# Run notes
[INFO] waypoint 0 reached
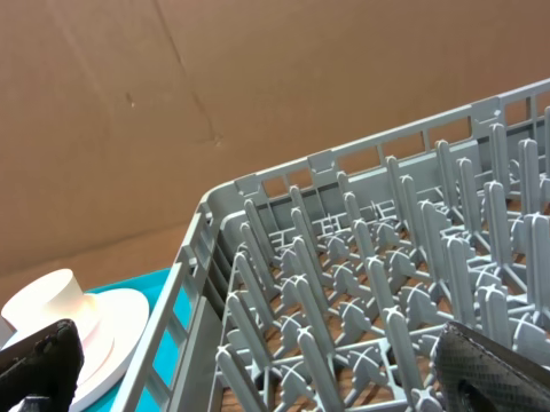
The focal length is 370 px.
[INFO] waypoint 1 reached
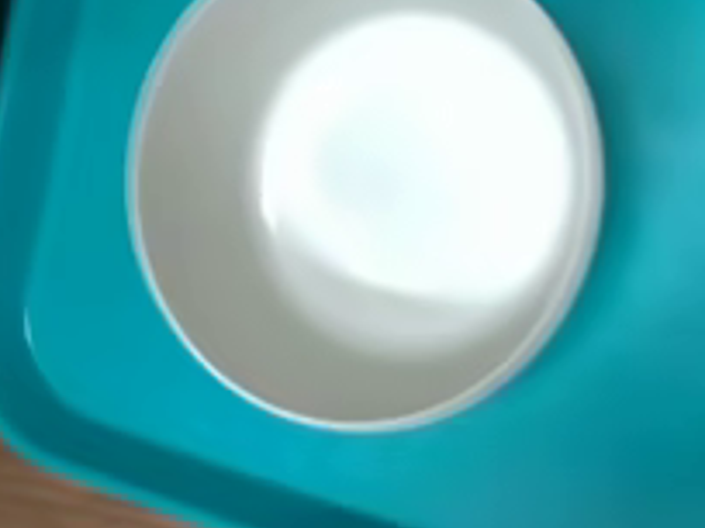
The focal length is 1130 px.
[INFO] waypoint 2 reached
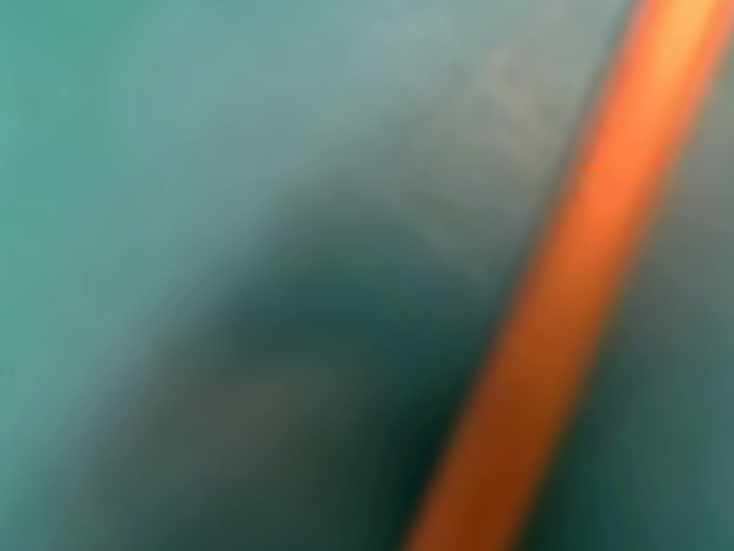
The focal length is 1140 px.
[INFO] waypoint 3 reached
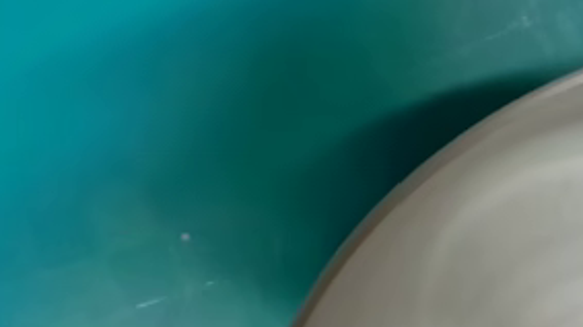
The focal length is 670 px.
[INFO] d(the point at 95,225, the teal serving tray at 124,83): 28 millimetres
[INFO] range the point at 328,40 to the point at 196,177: 35 millimetres
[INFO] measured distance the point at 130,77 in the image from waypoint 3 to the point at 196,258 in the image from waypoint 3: 36 millimetres
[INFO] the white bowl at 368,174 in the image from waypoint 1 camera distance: 314 millimetres
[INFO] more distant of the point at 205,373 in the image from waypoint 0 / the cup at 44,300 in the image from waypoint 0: the cup at 44,300 in the image from waypoint 0
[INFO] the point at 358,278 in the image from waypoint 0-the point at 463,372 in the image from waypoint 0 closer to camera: the point at 463,372 in the image from waypoint 0
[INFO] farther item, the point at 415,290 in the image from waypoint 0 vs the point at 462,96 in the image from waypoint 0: the point at 462,96 in the image from waypoint 0
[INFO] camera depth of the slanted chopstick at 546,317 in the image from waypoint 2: 98 millimetres
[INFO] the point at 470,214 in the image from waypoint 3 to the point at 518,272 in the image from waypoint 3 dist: 13 millimetres
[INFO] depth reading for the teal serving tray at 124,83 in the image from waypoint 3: 125 millimetres
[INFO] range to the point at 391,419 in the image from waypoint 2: 99 millimetres
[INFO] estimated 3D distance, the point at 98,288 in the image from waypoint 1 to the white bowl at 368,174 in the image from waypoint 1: 96 millimetres
